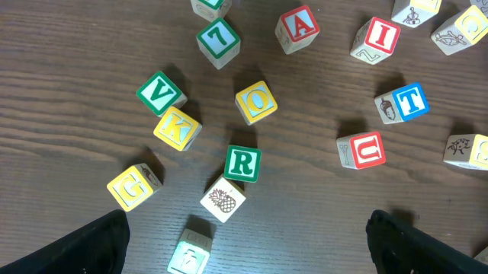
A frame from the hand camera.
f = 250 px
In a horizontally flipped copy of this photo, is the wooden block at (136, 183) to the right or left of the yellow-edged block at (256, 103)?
right

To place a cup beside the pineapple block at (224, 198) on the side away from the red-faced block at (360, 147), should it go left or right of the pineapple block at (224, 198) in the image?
left

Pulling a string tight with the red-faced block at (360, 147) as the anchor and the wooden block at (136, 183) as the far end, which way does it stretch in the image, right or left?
left

